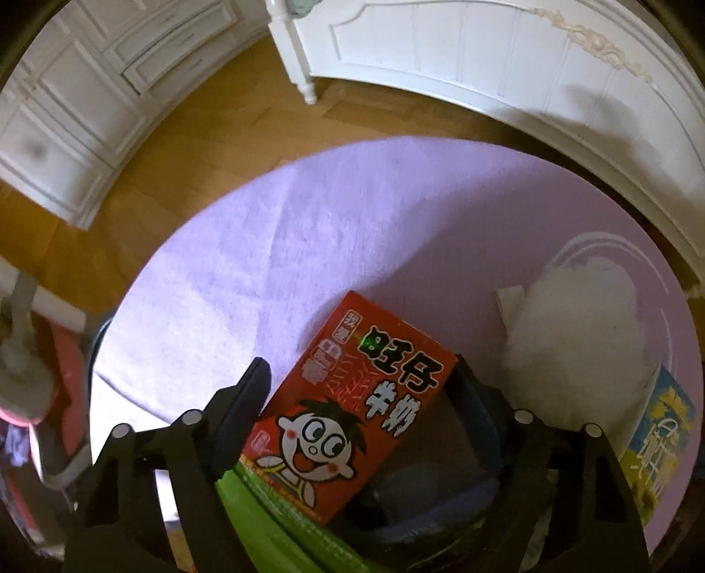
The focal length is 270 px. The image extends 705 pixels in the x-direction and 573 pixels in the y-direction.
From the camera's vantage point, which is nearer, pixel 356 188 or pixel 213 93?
pixel 356 188

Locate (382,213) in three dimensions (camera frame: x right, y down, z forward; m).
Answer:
(0.015, -0.043, 0.142)

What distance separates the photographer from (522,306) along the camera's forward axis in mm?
121

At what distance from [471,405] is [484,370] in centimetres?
3.9

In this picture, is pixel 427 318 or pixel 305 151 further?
pixel 305 151

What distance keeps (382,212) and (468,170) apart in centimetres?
6.0

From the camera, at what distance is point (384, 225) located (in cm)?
14.1

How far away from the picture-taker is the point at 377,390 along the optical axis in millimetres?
99

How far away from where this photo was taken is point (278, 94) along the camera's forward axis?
990mm

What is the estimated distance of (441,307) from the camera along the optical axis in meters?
0.129

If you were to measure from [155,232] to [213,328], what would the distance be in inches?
42.68

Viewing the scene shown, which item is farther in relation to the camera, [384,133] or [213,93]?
[213,93]

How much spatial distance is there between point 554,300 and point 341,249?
0.392ft

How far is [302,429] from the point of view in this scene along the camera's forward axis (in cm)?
9.6

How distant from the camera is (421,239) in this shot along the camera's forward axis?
0.136 meters

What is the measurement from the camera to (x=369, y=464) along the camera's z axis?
0.089 metres

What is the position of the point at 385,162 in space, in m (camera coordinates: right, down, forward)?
(0.019, -0.078, 0.148)
